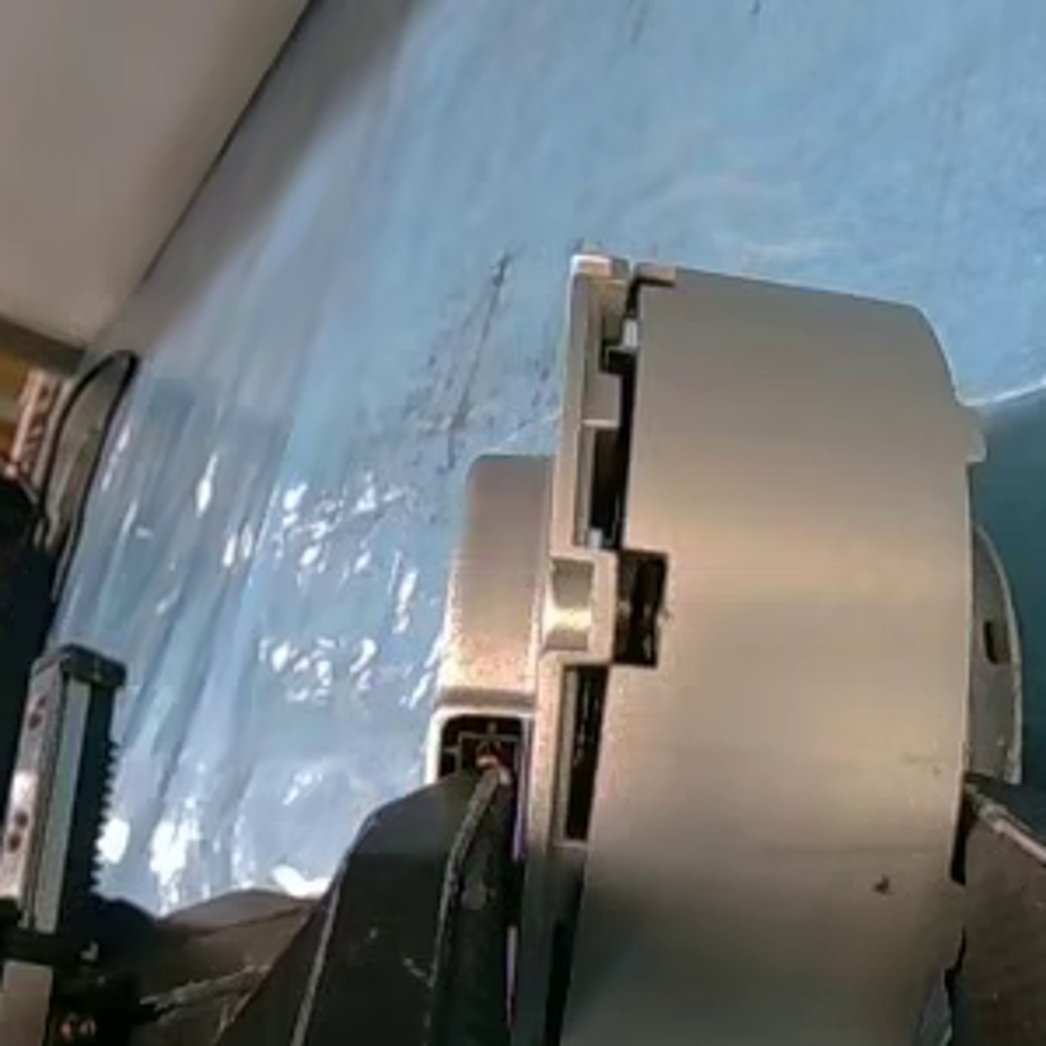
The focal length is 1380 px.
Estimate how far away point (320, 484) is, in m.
0.390
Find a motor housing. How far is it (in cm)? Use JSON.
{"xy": [771, 722], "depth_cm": 9.1}
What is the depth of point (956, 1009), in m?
0.094
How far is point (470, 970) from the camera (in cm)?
7.5
